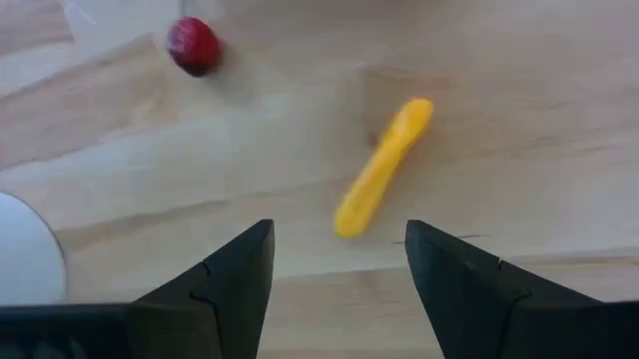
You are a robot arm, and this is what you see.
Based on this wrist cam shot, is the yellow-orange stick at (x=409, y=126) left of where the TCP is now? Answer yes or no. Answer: no
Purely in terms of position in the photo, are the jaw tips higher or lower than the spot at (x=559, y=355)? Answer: higher
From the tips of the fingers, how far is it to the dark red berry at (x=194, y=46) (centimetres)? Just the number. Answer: 9.8
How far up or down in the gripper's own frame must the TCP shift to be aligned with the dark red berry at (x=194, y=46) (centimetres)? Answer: up by 6.0
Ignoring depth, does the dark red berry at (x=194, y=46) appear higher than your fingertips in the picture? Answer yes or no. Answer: yes
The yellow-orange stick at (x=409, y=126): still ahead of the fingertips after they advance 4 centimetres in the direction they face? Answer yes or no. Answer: no
